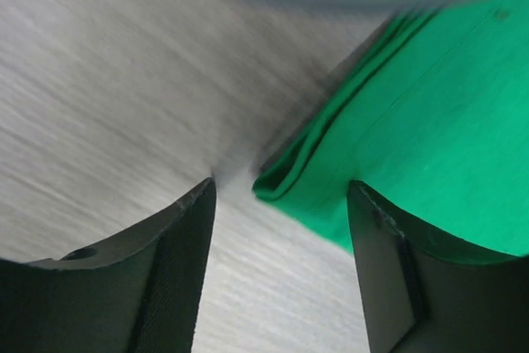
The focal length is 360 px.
Going 3.7 cm along the direction the fingers point: short of the green cloth at (457, 118) still? True or false?
Answer:
False.
By how much, and which way, is the green cloth at (457, 118) off to the side of the gripper? [cm]
Answer:
6.9 cm right.
